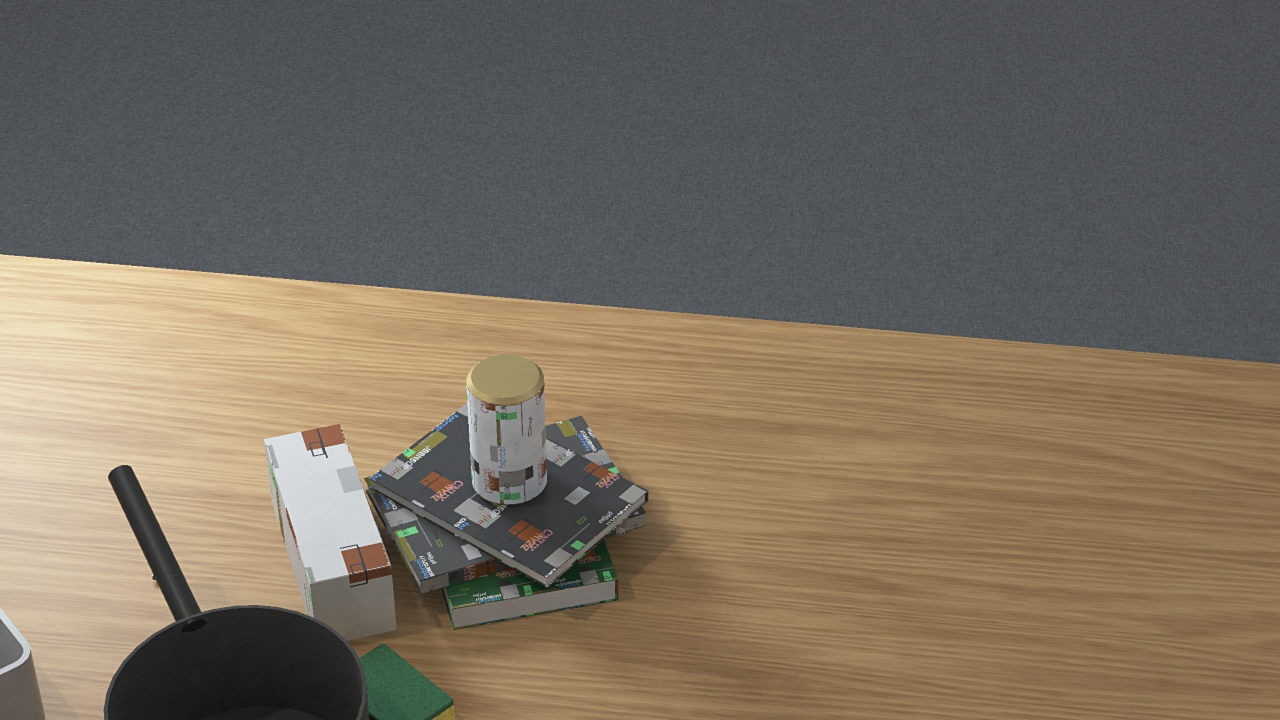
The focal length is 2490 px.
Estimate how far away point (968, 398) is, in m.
2.36
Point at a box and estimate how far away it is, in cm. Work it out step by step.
Position in the image: (330, 532)
Opposite edges: (286, 548), (374, 520)
Size in the image = √((374 − 286)² + (548 − 520)²) = 92 px
Real size ≈ 8.2 cm
Distance = focal length × real size / size in the image = 2490 × 8.2 / 92 = 221.9 cm
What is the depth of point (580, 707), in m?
2.05
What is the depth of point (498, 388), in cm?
209.6
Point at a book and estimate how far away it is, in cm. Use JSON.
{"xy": [511, 530], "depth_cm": 213.9}
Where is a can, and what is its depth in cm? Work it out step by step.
Position in the image: (507, 429)
Opposite edges: (503, 355), (512, 504)
Size in the image = √((512 − 503)² + (504 − 355)²) = 149 px
Real size ≈ 13.2 cm
Distance = focal length × real size / size in the image = 2490 × 13.2 / 149 = 220.6 cm
